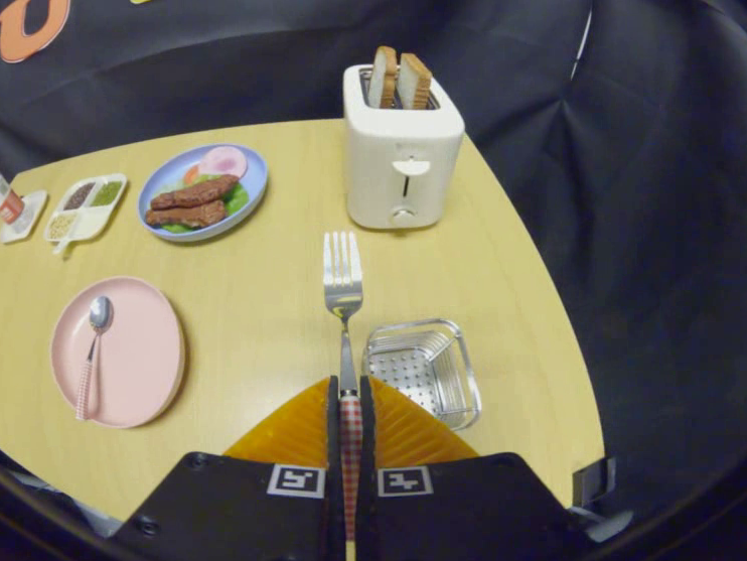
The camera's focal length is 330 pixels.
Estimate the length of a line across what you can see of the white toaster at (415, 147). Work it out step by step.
Real span ≈ 11.7 cm
Edge pixels: (345, 147), (459, 147)
Apparent span = 459 − 345 = 114 px
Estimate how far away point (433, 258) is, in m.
0.397
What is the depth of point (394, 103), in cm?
35.7
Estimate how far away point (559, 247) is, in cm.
79.8
